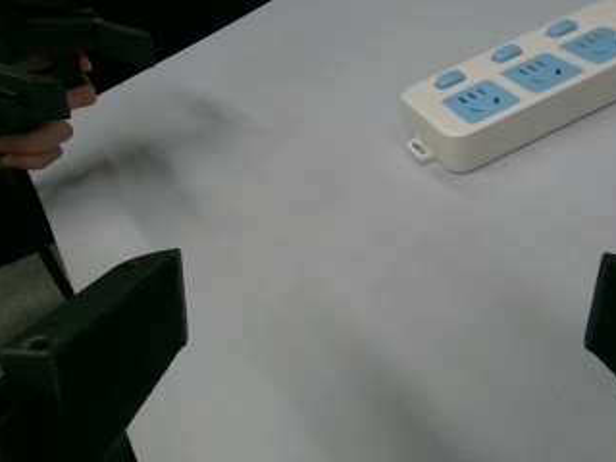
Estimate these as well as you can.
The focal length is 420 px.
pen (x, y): Pen not visible.
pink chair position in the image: No pink chair in view.
